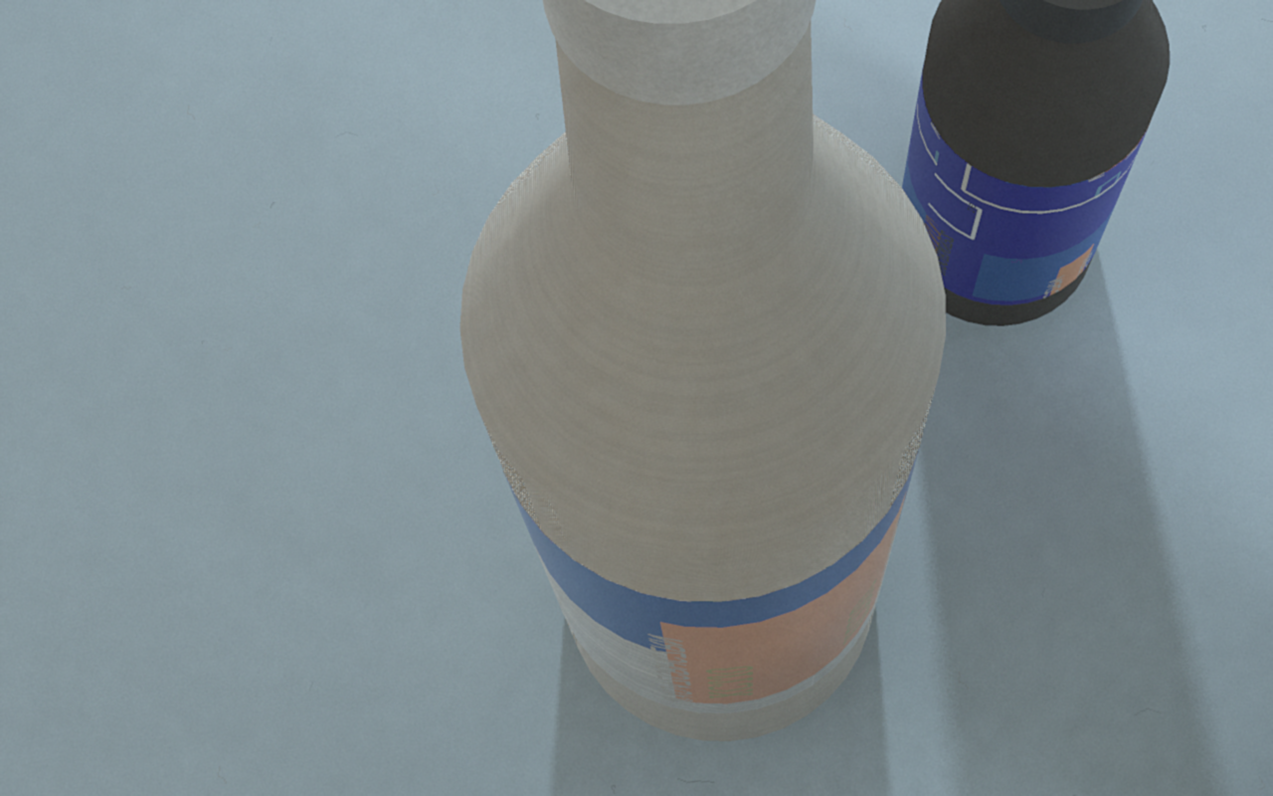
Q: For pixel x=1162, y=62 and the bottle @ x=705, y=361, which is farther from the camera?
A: Pixel x=1162, y=62 lies farther out.
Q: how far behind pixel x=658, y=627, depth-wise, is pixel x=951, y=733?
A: Roughly 11.4cm.
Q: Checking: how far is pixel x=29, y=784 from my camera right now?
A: Somewhere near 47.2cm.
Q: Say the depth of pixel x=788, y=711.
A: I'd estimate 44.6cm.
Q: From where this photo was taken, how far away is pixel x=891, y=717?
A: Close to 46.5cm.
